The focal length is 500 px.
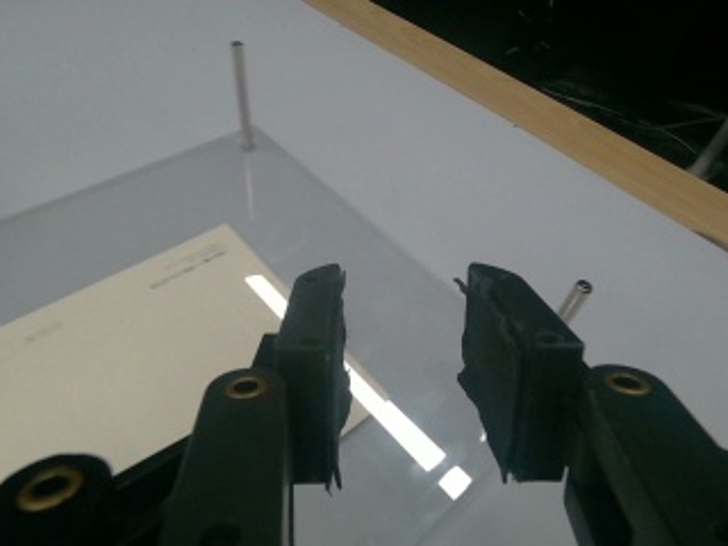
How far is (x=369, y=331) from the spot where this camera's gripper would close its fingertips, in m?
0.127

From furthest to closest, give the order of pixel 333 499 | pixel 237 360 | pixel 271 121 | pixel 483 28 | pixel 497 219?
pixel 483 28 → pixel 271 121 → pixel 497 219 → pixel 237 360 → pixel 333 499

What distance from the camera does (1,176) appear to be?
0.279 metres

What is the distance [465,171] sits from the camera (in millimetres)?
328

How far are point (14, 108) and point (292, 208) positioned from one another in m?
0.203

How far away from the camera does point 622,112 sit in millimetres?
1659

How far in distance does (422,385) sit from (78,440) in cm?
14.1

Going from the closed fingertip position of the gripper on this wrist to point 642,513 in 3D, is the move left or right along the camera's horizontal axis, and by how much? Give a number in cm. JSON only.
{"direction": "right", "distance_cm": 2.1}

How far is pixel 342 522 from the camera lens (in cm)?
18.1

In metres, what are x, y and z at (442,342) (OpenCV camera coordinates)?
(0.038, 0.033, 0.238)

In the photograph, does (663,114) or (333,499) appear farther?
(663,114)

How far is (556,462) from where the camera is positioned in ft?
0.256

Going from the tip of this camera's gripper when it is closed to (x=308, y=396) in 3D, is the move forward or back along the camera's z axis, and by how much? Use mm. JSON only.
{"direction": "back", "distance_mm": 38}

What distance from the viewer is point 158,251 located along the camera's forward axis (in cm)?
25.5

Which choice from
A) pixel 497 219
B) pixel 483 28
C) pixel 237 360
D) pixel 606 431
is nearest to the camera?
pixel 606 431

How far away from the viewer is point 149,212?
0.272 metres

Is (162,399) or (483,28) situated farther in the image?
(483,28)

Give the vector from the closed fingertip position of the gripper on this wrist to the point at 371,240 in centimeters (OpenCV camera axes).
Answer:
(-0.4, -2.5, 16.5)

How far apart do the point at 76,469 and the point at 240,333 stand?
0.171 metres

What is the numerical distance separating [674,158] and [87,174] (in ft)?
5.763

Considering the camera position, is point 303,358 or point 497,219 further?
point 497,219

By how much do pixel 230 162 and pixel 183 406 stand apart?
163 mm

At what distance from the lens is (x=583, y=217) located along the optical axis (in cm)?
30.9

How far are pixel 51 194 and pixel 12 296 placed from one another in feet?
0.239

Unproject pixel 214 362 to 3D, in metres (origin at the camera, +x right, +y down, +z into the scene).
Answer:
(-0.065, 0.039, 0.217)

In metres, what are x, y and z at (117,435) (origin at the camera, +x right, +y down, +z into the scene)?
(-0.097, 0.064, 0.192)

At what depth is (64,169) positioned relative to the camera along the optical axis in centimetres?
28.8
